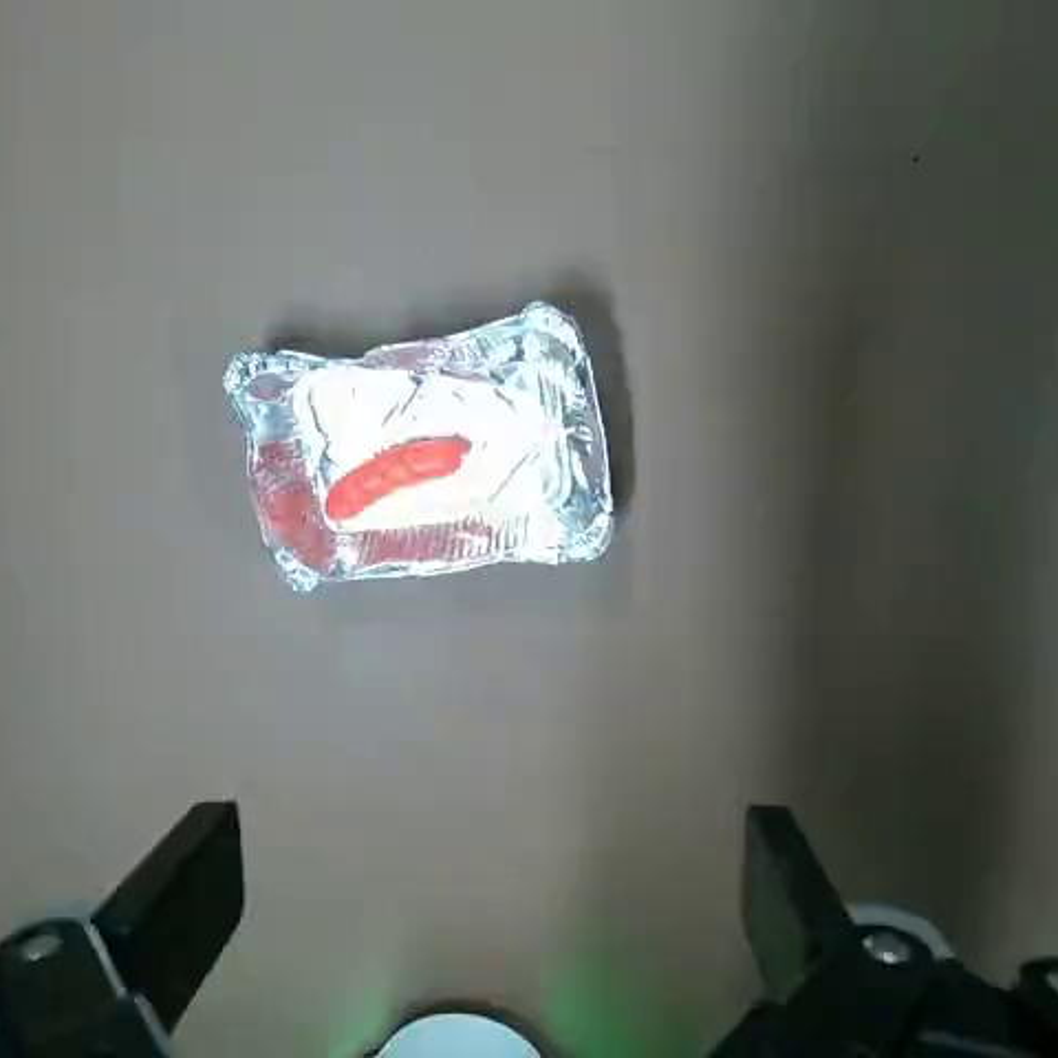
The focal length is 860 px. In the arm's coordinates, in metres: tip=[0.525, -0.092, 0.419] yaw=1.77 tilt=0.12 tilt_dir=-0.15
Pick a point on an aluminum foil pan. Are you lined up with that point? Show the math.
Aluminum foil pan: at (424, 448)
Going straight down, the gripper lands at: (567, 469)
Offset right in the picture ≈ -0.093 m
Offset up in the picture ≈ 0.013 m
Picture right, in the arm's axes = (cos(yaw), sin(yaw)) = (cos(1.77), sin(1.77)) = (-0.198, 0.980)
Picture up, in the arm's axes = (-sin(yaw), cos(yaw)) = (-0.980, -0.198)
Move = offset right × picture right + offset up × picture up = -0.093 × (-0.198, 0.980) + 0.013 × (-0.980, -0.198) = (0.006, -0.094) m
New position = tip + move = (0.525, -0.092) + (0.006, -0.094) = (0.531, -0.186) m
Distance to move = √(0.006² + (-0.094)²) = 0.094 m
Lined up (within 0.02 m)? 0.094 ≥ 0.02, so no
